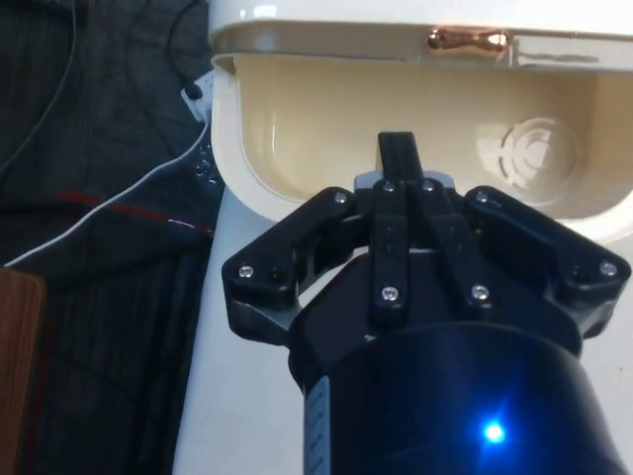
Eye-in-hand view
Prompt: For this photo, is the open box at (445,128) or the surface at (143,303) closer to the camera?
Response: the open box at (445,128)

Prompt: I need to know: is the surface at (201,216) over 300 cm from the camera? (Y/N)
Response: N

